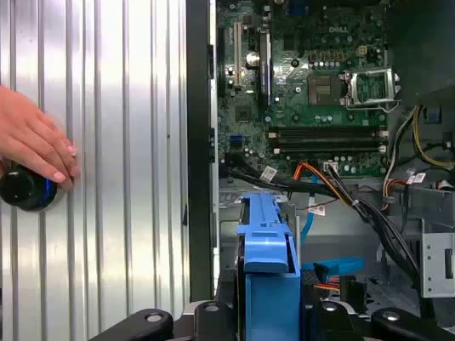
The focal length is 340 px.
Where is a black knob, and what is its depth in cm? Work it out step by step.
Pixel: (25, 189)
Opposite edges: (18, 207), (35, 174)
Apparent size = √((35 − 18)² + (207 − 174)²) = 37 px
Physical size ≈ 4.7 cm
Distance = focal length × physical size / apparent size = 340 × 4.7 / 37 = 43.2 cm
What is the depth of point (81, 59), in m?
0.475
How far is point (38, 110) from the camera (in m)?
0.453
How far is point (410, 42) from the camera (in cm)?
41.1
